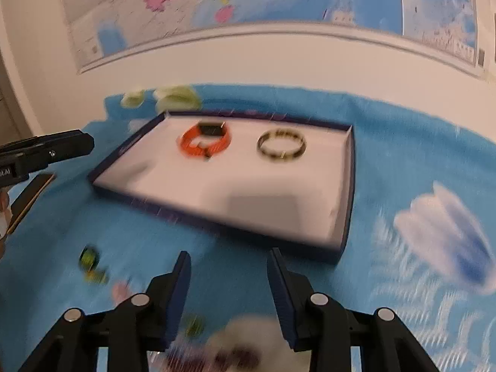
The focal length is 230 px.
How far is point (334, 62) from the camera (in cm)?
27.3
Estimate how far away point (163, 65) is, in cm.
40.6
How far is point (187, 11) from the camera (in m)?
0.303
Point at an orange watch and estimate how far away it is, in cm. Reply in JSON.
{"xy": [203, 128], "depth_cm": 31.7}
